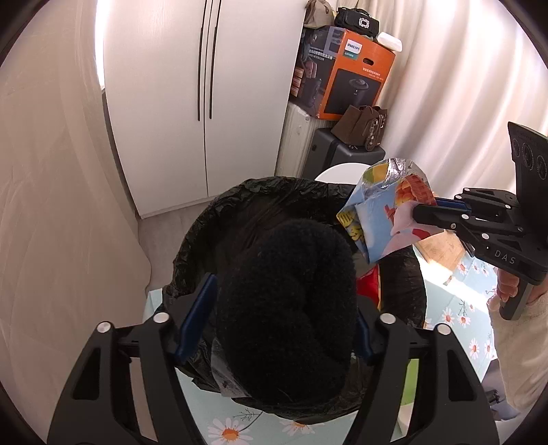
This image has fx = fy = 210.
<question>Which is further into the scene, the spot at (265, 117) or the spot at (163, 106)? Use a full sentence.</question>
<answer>Out of the spot at (265, 117) and the spot at (163, 106), the one further from the camera is the spot at (265, 117).</answer>
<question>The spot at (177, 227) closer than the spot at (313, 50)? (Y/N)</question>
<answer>N</answer>
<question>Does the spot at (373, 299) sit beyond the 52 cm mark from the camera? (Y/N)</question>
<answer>N</answer>
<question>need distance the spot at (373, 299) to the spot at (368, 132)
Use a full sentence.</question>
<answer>The distance of the spot at (373, 299) from the spot at (368, 132) is about 95 cm.</answer>
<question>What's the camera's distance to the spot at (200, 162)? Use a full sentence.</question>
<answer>In camera coordinates, the spot at (200, 162) has a depth of 116 cm.</answer>
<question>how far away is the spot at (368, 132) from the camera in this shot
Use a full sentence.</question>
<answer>Relative to the camera, the spot at (368, 132) sits at a depth of 91 cm.</answer>
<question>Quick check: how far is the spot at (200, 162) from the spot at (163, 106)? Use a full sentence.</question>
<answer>Measured point to point, the spot at (200, 162) and the spot at (163, 106) are 42 cm apart.</answer>
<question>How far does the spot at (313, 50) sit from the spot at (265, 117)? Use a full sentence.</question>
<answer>The spot at (313, 50) lies at a distance from the spot at (265, 117) of about 49 cm.</answer>
